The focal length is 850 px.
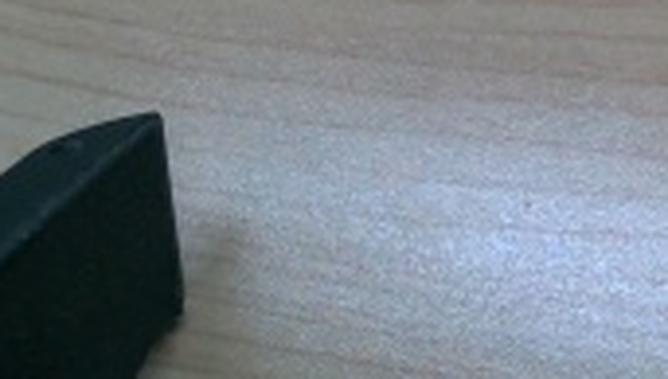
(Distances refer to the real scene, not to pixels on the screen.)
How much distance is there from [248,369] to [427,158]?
0.136ft

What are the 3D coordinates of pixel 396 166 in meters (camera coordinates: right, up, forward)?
(0.010, 0.004, 0.139)

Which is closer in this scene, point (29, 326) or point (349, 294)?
point (29, 326)

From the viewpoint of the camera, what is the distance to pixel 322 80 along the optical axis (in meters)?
0.147

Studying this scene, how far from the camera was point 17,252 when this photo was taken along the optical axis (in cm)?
7.8

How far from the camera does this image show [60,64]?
0.514 feet

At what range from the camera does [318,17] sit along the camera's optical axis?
0.152m

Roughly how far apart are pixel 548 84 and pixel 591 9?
17 millimetres

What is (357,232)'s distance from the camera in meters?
0.136

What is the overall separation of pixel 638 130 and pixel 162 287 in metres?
0.077

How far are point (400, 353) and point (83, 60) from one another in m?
0.076

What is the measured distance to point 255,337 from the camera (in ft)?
0.436

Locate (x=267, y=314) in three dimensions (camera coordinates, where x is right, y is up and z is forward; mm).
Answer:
(-9, -18, 134)

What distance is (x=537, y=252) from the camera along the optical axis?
0.129 metres

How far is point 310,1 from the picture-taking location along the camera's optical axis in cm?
15.4

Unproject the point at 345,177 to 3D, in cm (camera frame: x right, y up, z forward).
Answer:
(0.2, 0.2, 14.0)

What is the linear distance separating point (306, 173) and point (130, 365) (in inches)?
2.04

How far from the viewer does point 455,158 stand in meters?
0.137

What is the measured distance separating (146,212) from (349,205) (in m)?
0.046

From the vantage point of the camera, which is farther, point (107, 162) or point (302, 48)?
point (302, 48)

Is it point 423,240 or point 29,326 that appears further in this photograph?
point 423,240
